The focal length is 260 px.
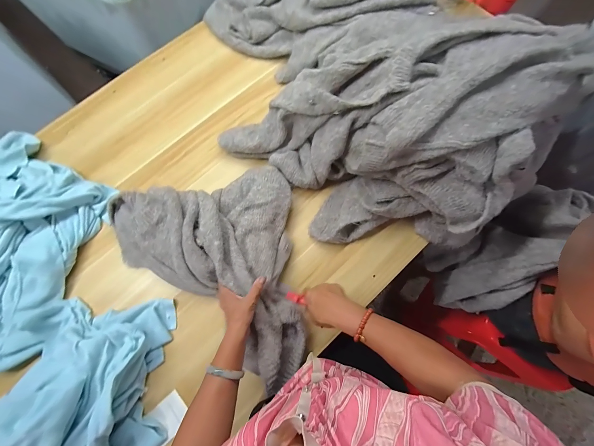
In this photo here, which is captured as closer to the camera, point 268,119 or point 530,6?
point 268,119

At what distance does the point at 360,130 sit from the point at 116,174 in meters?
0.663

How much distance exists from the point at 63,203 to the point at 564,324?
116.8 centimetres

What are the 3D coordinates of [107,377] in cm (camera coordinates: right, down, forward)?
(-38.9, 31.7, 52.9)

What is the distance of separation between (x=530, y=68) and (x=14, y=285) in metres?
1.153

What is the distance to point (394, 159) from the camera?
0.553 meters

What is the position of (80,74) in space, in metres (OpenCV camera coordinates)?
(-1.302, -0.892, 1.548)

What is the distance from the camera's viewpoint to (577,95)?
0.845m

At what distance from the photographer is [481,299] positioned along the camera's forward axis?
2.552 ft

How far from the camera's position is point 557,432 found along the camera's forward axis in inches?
45.27

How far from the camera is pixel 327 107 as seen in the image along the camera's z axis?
22.13 inches

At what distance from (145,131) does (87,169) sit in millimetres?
190

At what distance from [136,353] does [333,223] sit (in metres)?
0.533

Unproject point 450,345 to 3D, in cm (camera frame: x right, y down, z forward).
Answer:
(65.1, 52.1, 109.3)

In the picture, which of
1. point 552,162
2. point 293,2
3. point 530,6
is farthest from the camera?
point 530,6

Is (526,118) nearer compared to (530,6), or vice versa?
(526,118)

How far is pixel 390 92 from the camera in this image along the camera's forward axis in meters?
0.517

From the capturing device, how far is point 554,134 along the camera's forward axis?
57.2cm

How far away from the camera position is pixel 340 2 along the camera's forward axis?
26.64 inches

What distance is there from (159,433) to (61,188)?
61.7cm

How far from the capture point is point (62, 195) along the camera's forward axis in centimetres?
63.1

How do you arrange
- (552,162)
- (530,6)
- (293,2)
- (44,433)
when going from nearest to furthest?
(44,433) → (293,2) → (552,162) → (530,6)

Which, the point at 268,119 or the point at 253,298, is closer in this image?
the point at 253,298
